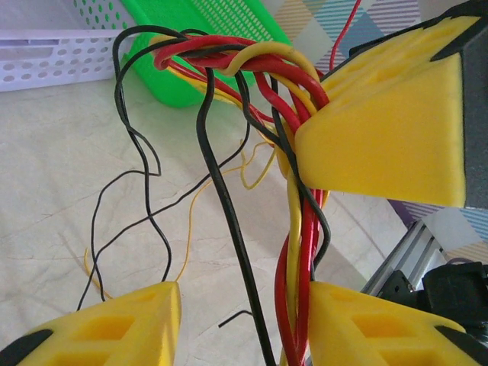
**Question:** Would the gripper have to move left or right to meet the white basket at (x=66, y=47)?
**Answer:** left

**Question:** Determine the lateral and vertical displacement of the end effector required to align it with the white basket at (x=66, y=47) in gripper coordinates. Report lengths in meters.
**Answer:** 0.164m to the left, 0.065m up

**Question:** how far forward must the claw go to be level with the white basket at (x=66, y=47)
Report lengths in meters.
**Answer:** 0.241m

